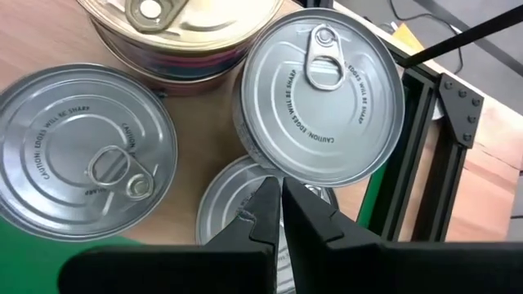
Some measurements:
how far is the silvery pull-tab lid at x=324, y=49 from the camera along each axis (x right, y forward, z up)? give three numbers in centimeters.
Answer:
(3.0, 12.7, 4.6)
